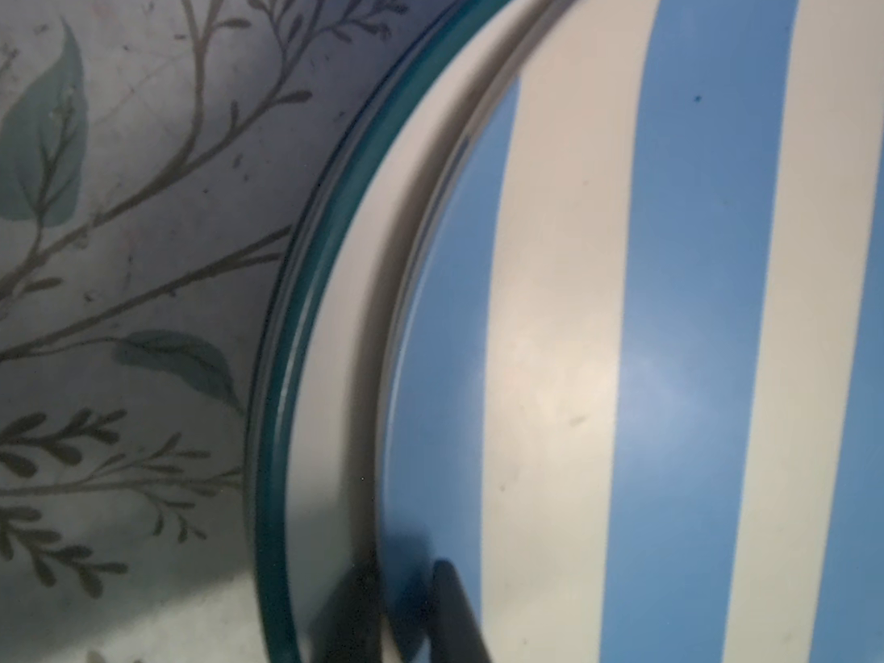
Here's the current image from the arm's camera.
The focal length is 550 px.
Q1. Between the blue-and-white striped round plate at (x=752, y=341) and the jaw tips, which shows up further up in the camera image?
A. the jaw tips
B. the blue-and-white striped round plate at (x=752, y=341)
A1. B

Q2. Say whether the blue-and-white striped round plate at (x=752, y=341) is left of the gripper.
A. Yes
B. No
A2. B

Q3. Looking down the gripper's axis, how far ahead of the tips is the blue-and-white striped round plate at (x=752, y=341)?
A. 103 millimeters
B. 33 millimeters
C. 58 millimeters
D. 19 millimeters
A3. B

